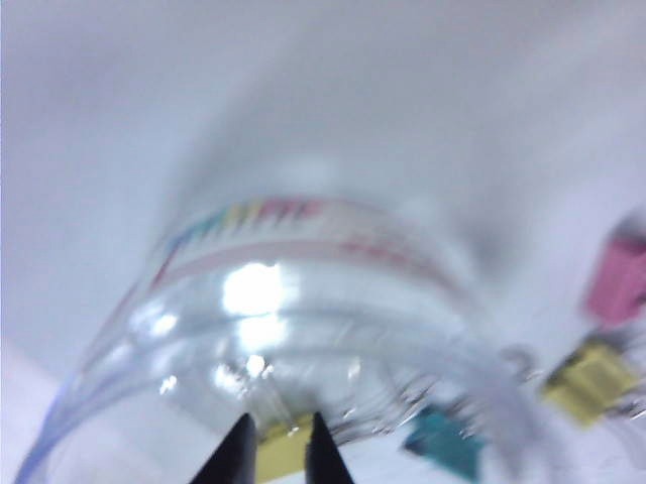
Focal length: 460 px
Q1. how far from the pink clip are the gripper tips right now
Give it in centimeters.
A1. 10.7 centimetres

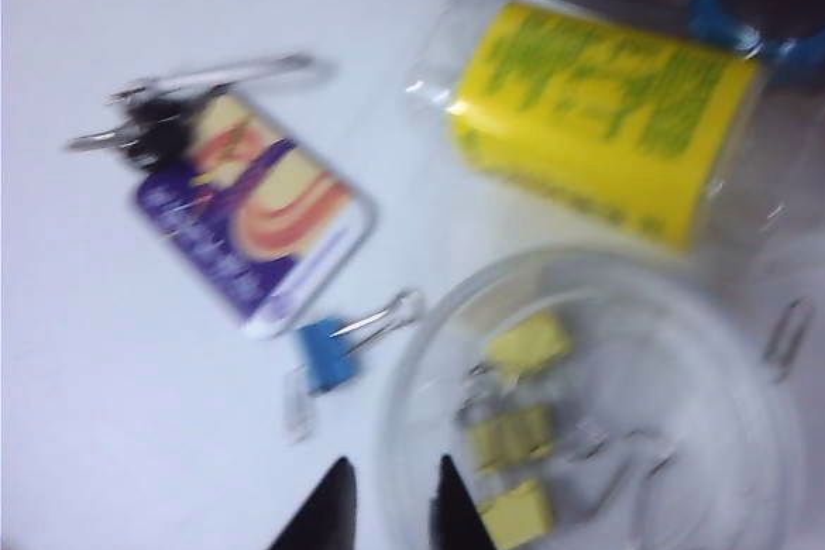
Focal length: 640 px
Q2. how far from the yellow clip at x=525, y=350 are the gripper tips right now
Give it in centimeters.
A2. 13.1 centimetres

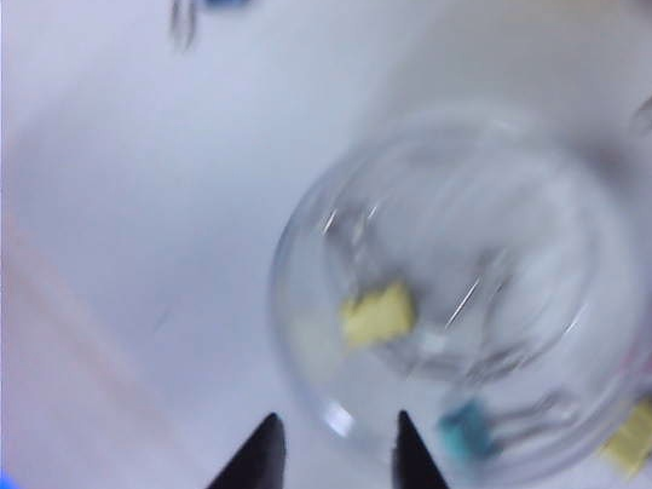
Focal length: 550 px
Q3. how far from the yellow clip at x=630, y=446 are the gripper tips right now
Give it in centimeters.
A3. 14.5 centimetres

